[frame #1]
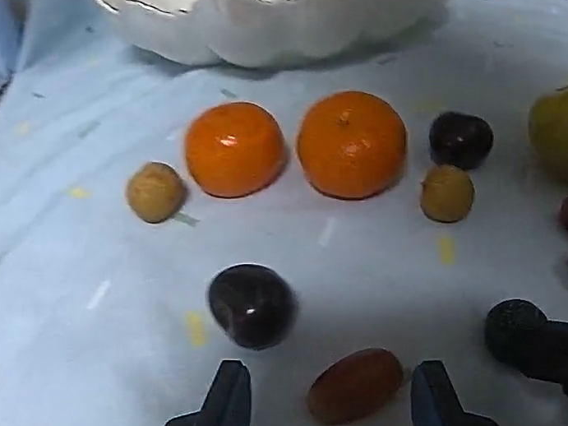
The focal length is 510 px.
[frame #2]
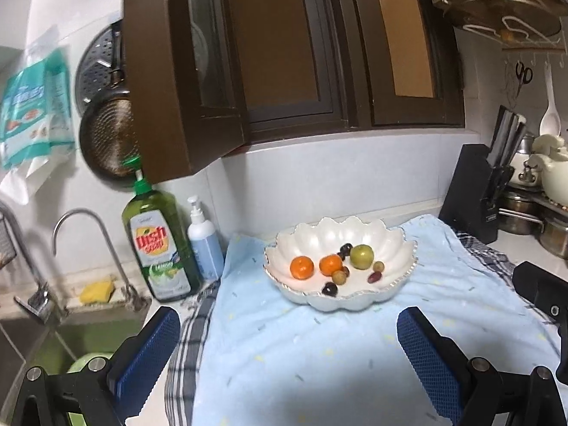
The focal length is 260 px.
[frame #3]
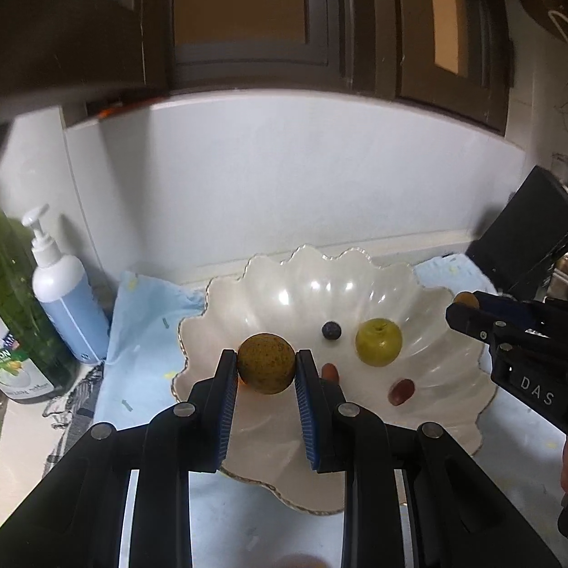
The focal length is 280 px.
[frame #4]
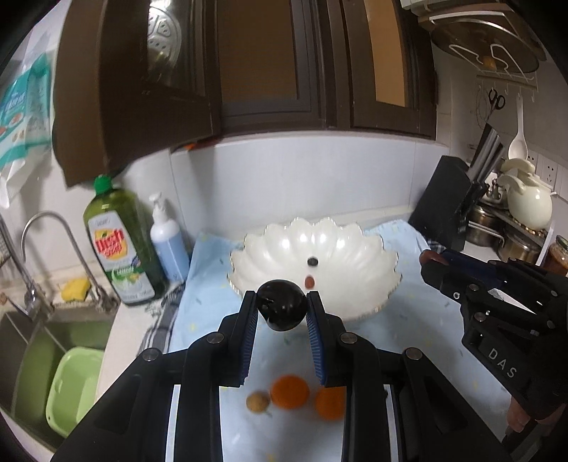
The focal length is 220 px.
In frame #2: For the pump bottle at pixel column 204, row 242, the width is 5.7 centimetres.
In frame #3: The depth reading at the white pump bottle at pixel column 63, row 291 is 20.7 centimetres.
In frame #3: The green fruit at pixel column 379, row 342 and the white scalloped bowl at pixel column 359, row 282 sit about 9.5 centimetres from each other.
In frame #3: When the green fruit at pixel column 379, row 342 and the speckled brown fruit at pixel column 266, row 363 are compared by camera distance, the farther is the green fruit.
